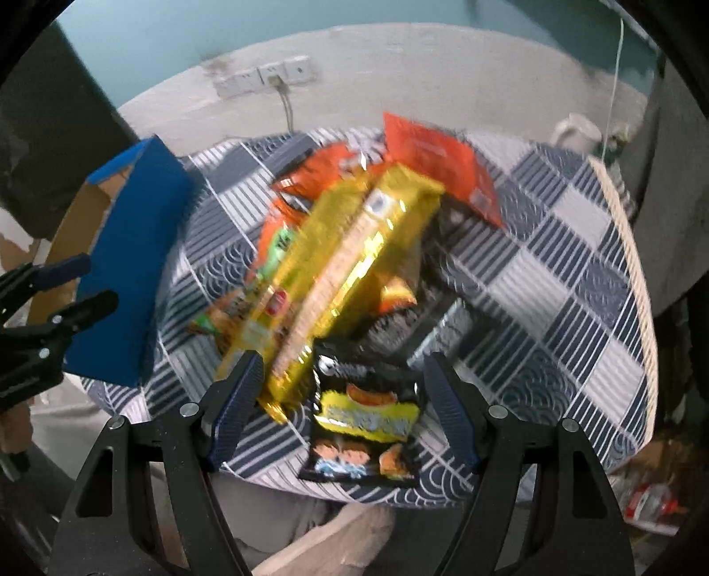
- What's the depth of the black bag at 366,419 in this frame? No need to be exact.
- 16 cm
- What depth would a depth sensor at the camera report for point 372,200? No need to be exact.
- 18 cm
- From this vantage point, how far off is the box at 133,262? No need to be exact.
- 25 cm
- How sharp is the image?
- Somewhat soft and slightly blurry.
- What's the depth to the yellow packs at 341,262? No need to be exact.
- 18 cm
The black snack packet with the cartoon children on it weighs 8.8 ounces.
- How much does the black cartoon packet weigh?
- The black cartoon packet weighs 8.8 ounces.
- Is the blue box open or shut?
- The blue box is open on one side.
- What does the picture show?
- A robot gripper is positioned over a table with a patterned cloth, holding a pile of packaged snacks and a blue box.
